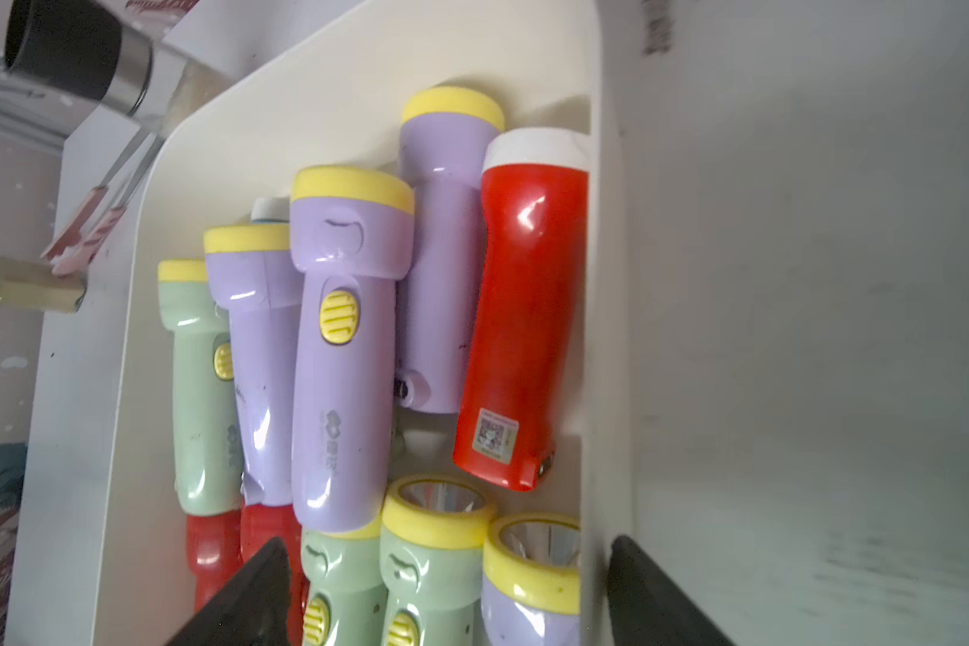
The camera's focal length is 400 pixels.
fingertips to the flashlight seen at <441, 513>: 3.7 centimetres.
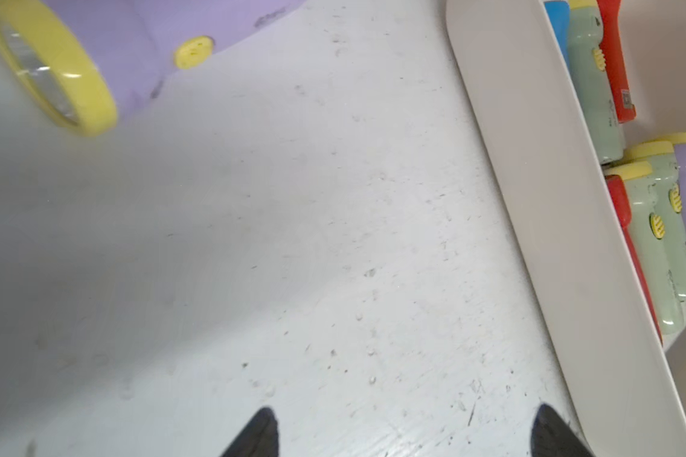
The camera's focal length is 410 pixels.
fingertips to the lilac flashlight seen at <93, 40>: 13.8 centimetres.
